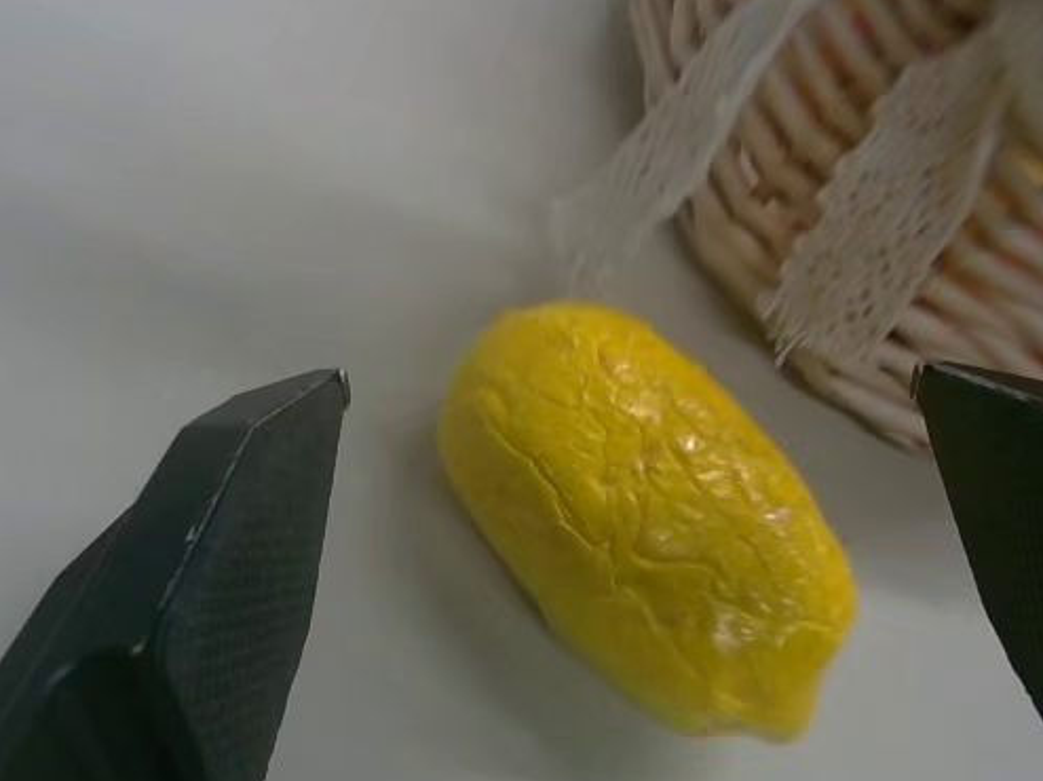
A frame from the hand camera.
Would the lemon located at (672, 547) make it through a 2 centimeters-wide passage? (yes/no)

no

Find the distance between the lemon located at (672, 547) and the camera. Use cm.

12.3 centimeters

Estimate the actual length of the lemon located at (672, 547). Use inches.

3.1 inches

